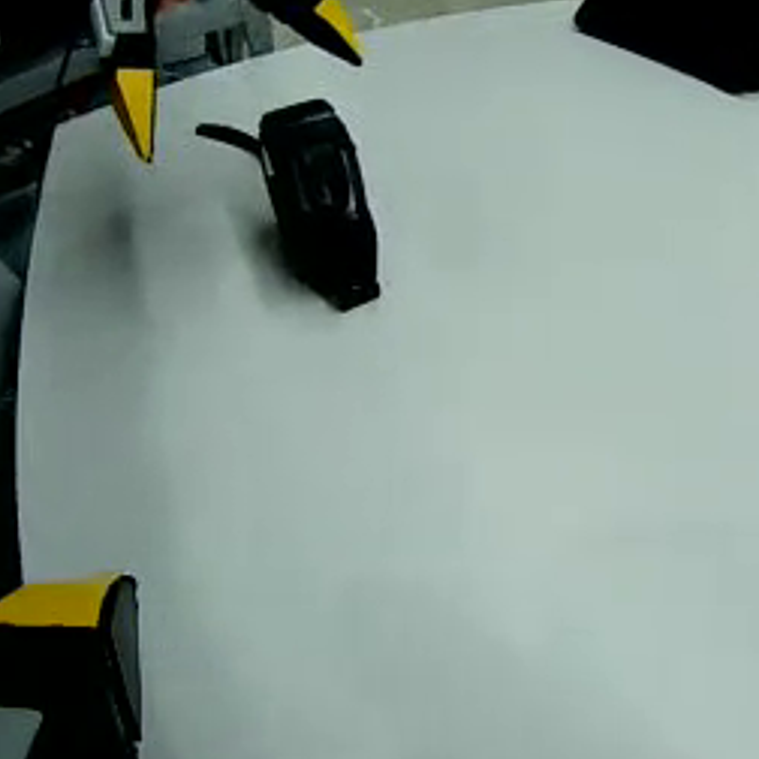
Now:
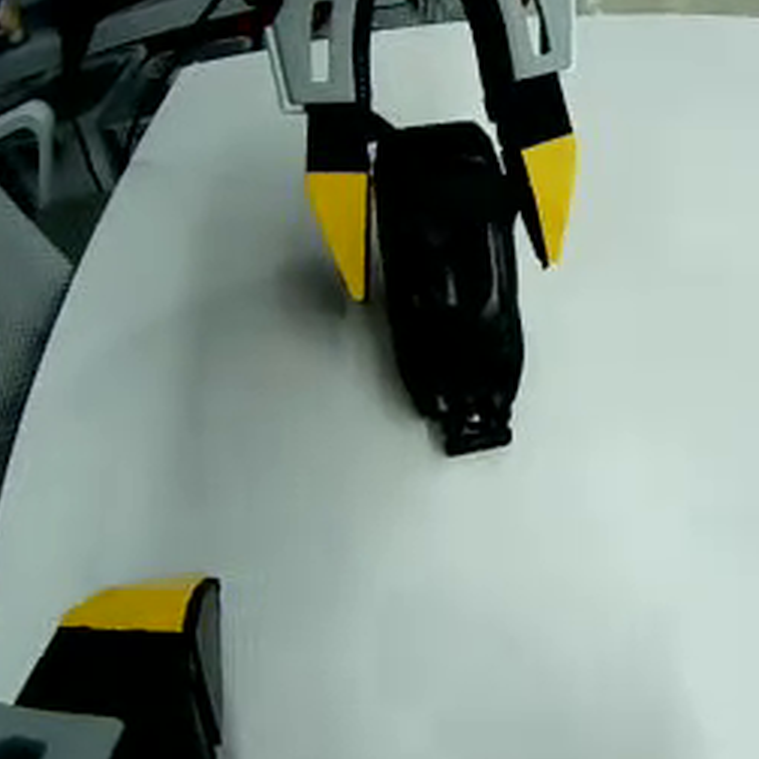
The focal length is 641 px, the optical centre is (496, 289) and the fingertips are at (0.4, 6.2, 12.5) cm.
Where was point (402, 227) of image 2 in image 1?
[289, 166]
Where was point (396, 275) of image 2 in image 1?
[289, 198]
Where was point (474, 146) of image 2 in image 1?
[320, 110]
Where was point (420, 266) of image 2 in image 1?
[304, 189]
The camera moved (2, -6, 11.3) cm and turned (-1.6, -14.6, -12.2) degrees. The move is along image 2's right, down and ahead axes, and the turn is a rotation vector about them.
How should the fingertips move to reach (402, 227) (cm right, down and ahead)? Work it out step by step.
Match in image 1: (289, 166)
Lens distortion: too large to triangulate
Depth ≈ 19.3 cm
Right of the camera = (x − centre x) × depth / focal length = (402 − 496) × 19.3 / 641 = -2.8 cm
Down from the camera = (y − centre y) × depth / focal length = (227 − 289) × 19.3 / 641 = -1.9 cm
Offset = (right, down, depth) − fingertips = (-2.8, -1.9, 19.3) − (0.4, 6.2, 12.5) = (-3.2, -8.1, 6.8) cm
Between the fingers? no
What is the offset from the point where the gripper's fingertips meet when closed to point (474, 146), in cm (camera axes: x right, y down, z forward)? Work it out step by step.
Match in image 1: (320, 110)
Lens distortion: too large to triangulate
Depth ≈ 20.2 cm
Right of the camera = (x − centre x) × depth / focal length = (474 − 496) × 20.2 / 641 = -0.7 cm
Down from the camera = (y − centre y) × depth / focal length = (146 − 289) × 20.2 / 641 = -4.5 cm
Offset = (right, down, depth) − fingertips = (-0.7, -4.5, 20.2) − (0.4, 6.2, 12.5) = (-1.1, -10.7, 7.7) cm
Between the fingers? no
